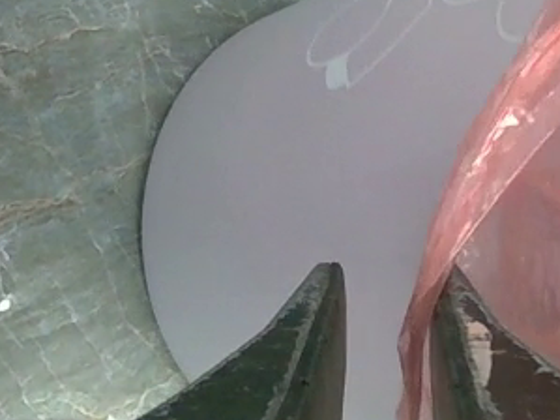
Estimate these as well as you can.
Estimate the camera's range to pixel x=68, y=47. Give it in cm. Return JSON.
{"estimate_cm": 29.7}
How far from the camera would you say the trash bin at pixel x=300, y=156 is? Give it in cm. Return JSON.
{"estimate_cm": 21.3}
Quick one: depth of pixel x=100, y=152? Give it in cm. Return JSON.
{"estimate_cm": 30.4}
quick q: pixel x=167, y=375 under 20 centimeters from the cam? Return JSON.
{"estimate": false}
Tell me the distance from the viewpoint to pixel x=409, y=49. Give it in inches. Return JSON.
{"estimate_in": 7.1}
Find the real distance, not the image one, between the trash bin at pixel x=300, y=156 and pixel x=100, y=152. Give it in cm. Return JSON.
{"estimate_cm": 11.5}
